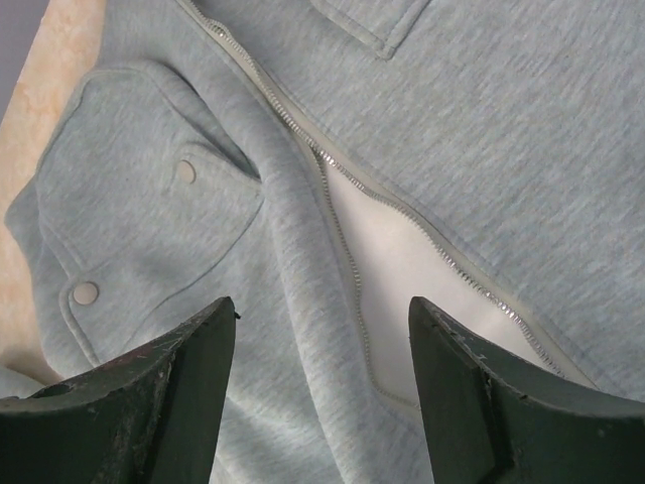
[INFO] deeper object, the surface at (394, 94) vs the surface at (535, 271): The surface at (394, 94).
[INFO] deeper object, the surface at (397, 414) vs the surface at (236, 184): The surface at (236, 184).
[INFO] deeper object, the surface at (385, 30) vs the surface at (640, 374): The surface at (385, 30).
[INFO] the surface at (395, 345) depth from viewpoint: 22 cm.
